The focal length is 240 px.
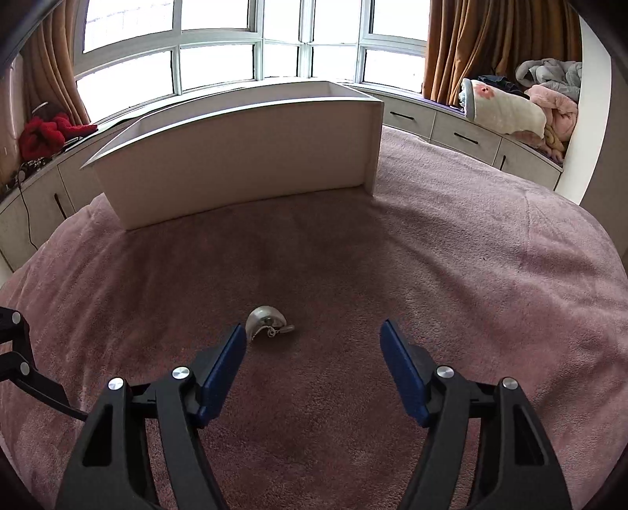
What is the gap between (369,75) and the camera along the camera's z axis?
1.489 meters

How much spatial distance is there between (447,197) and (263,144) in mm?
196

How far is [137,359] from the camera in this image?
119mm

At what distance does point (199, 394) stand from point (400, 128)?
1.379 meters

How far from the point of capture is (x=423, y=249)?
18.2 cm

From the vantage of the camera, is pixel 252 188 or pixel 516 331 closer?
pixel 516 331

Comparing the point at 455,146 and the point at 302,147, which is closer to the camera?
the point at 302,147

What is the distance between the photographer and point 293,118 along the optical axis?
0.568 feet

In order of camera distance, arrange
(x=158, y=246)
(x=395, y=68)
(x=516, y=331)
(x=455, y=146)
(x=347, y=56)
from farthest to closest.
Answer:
(x=347, y=56), (x=395, y=68), (x=455, y=146), (x=158, y=246), (x=516, y=331)

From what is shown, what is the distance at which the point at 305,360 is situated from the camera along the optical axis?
4.99 inches

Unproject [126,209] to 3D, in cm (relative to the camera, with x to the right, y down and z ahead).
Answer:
(-19.7, -5.4, 19.4)

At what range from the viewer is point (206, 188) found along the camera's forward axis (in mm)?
209

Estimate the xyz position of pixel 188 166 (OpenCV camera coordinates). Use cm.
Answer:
(-11.2, -8.5, 18.4)

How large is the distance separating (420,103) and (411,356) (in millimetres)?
1298

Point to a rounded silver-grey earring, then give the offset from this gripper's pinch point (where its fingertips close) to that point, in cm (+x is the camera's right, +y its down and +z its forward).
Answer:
(264, 320), offset (-2.9, -0.2, 0.3)

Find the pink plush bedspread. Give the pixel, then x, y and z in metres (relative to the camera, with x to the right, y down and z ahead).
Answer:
(451, 251), at (0.115, -0.008, 0.178)

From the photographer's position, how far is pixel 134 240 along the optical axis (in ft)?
0.643

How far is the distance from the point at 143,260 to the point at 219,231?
0.254 feet

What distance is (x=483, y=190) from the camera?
237mm
